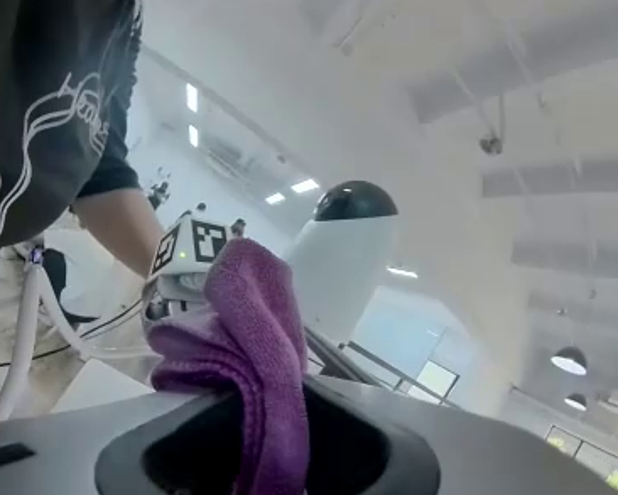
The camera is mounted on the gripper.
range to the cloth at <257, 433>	3 inches
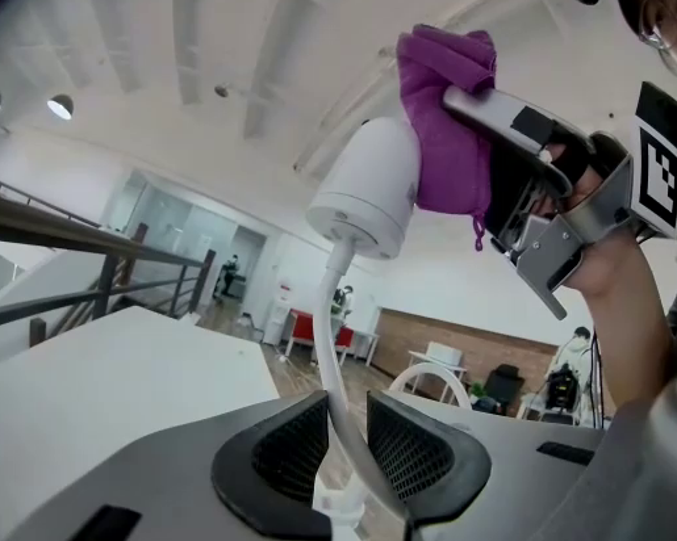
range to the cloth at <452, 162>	5 inches
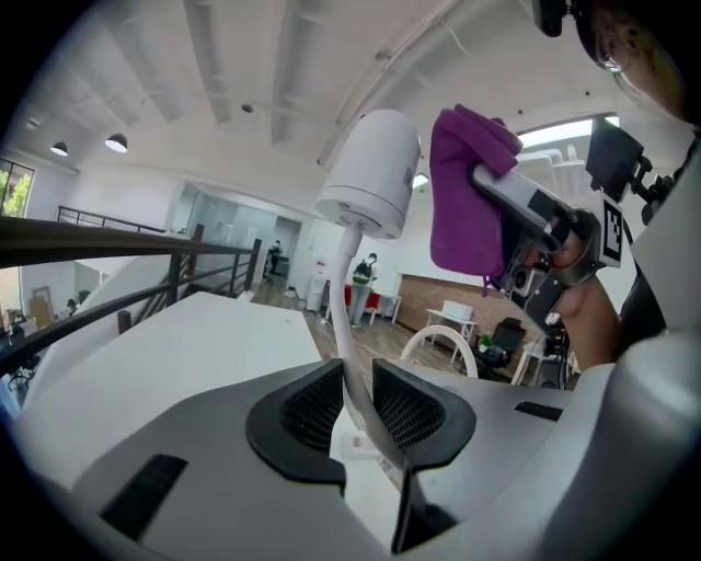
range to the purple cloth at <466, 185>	5 inches
